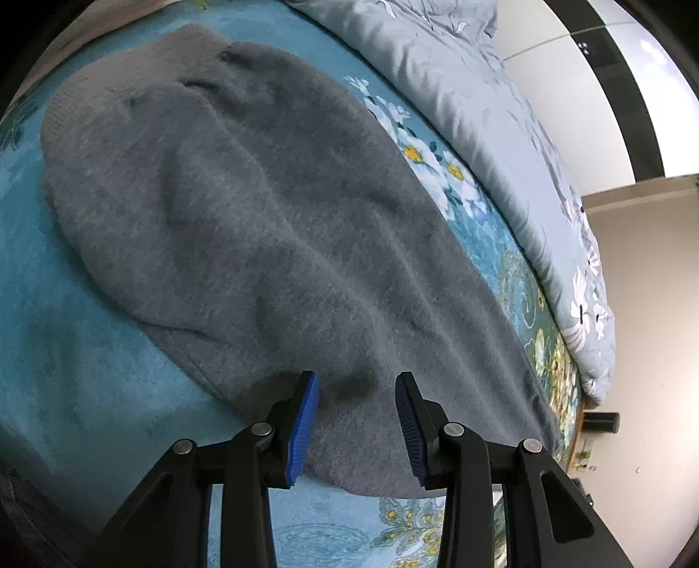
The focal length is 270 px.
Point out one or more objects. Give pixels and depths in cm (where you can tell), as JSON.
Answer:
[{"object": "grey fleece garment", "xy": [245, 219]}, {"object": "teal floral bed cover", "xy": [66, 315]}, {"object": "grey floral quilt", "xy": [503, 144], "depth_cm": 32.0}]

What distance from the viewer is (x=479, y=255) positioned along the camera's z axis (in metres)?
0.298

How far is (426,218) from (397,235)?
0.027 m

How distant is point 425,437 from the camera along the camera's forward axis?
0.075 m

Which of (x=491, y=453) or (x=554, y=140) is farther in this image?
(x=554, y=140)

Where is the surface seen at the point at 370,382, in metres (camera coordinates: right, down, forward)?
(0.011, 0.043, 0.150)

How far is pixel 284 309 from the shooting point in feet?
0.416

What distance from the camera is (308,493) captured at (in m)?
0.146

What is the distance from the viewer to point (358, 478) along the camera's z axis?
0.146 m

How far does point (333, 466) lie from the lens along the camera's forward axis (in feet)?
0.457

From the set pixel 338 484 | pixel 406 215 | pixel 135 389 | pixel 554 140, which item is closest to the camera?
pixel 135 389

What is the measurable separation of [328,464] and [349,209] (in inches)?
6.07

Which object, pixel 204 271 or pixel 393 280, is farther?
pixel 393 280

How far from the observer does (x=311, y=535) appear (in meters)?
0.139

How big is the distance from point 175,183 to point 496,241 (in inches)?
14.29

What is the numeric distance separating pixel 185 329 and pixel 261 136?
0.382 feet

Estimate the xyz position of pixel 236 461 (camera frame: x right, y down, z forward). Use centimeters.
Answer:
(-3.1, 4.2, 6.0)

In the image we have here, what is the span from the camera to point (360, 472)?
14.6 cm
